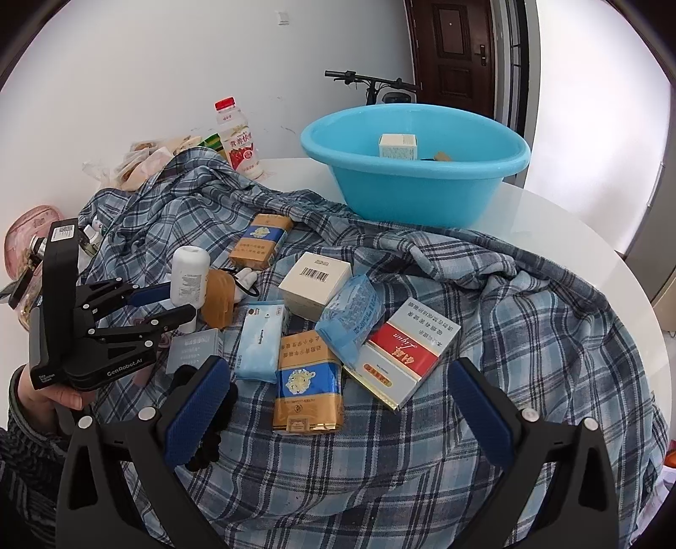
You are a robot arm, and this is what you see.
depth gap the spot at (451, 173) vs the spot at (363, 497) (cm): 6.0
which nearer the spot at (244, 252) vs the spot at (399, 462): spot at (399, 462)
the spot at (363, 497) / the spot at (399, 462) distance (cm): 4.0
camera range to the spot at (515, 149) (cm): 23.6
depth of the spot at (271, 303) (cm): 25.4
